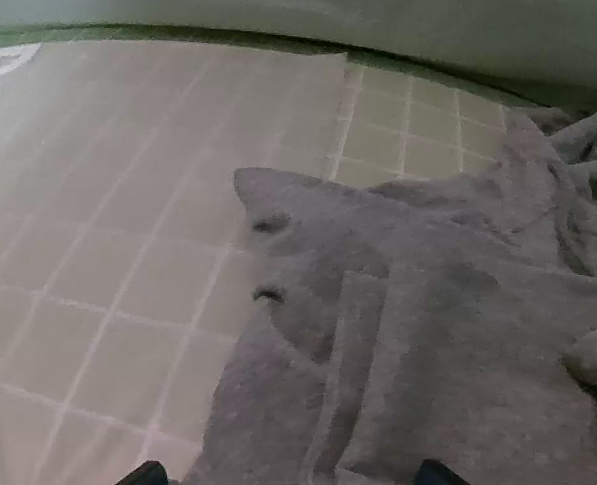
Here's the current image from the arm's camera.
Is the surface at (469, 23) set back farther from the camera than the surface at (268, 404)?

yes

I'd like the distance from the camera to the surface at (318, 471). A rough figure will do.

Looks like 0.14 metres.

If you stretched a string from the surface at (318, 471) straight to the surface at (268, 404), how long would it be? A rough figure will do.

The distance is about 0.03 metres.

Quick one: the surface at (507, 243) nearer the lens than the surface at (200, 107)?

yes

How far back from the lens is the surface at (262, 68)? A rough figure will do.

0.35 metres or so.

